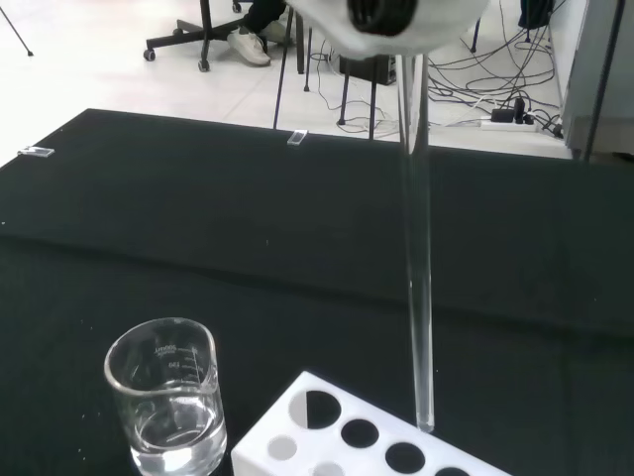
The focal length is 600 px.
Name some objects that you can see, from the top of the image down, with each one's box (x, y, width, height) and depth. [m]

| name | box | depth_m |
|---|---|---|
| office chair | [144, 0, 98, 72] | 3.366 |
| white power strip | [480, 116, 57, 17] | 2.617 |
| glass beaker | [104, 317, 123, 159] | 0.430 |

